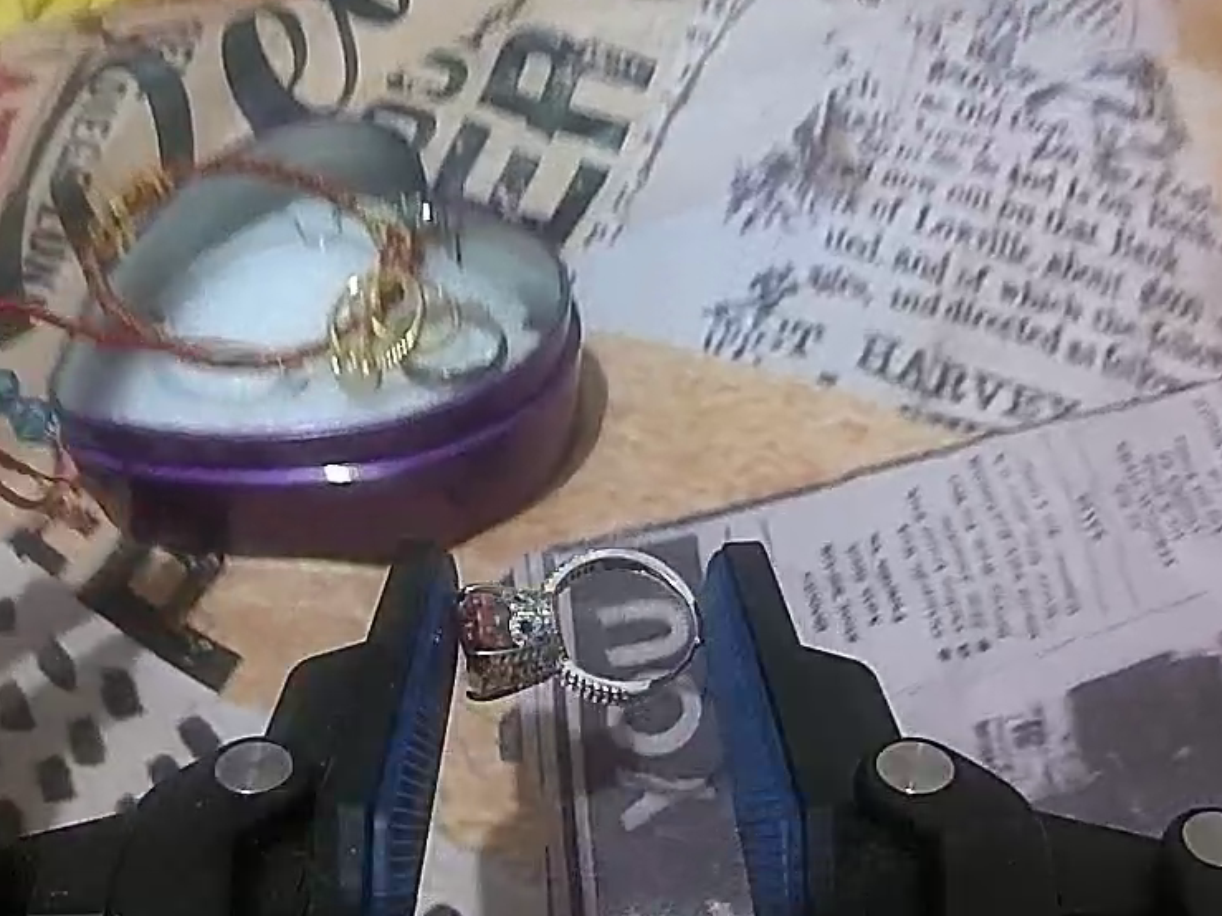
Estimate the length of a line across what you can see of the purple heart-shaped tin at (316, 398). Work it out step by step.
Actual span ≈ 8.9 cm
Edges: (206, 553), (458, 200)
Span in the image = √((458 − 206)² + (553 − 200)²) = 434 px
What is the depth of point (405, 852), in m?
0.076
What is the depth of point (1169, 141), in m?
0.224
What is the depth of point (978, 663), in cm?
15.6
